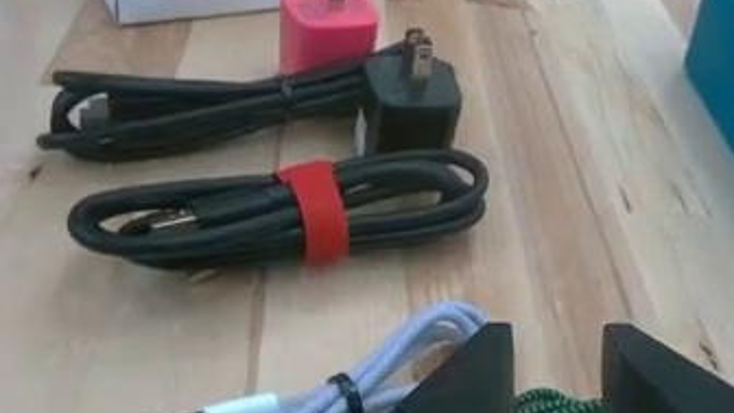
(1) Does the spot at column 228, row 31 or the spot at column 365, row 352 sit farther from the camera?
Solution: the spot at column 228, row 31
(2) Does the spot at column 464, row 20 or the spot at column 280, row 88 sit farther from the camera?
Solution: the spot at column 464, row 20
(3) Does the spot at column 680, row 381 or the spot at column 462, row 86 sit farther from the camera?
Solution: the spot at column 462, row 86
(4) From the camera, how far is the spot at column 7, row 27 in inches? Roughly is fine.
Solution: ~12 in
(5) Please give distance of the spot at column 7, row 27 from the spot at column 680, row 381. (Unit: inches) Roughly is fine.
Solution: ~12 in
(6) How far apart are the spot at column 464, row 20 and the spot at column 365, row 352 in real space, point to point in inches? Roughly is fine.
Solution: ~9 in
